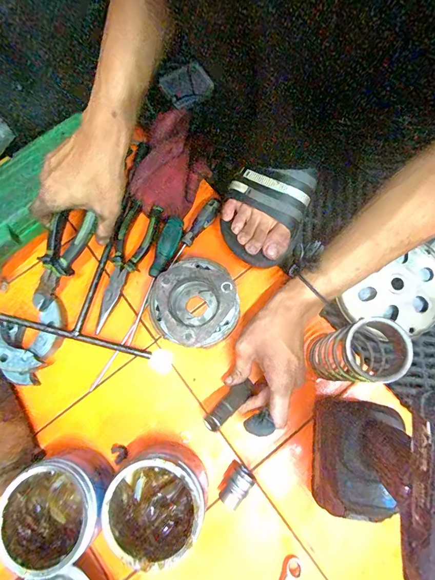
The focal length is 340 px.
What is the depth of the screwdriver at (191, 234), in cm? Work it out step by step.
Edges: (217, 197), (172, 264)
Actual size across the line of sight ≈ 11.2 cm
Apparent size = √((217 - 172)² + (264 - 197)²) = 81 px
Depth = focal length · actual size / apparent size = 340 · 11.2 / 81 = 47.0 cm
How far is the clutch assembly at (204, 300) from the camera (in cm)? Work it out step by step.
Edges: (147, 303), (239, 303)
Actual size across the line of sight ≈ 12.1 cm
Apparent size = 239 - 147 = 92 px
Depth = focal length · actual size / apparent size = 340 · 12.1 / 92 = 44.7 cm
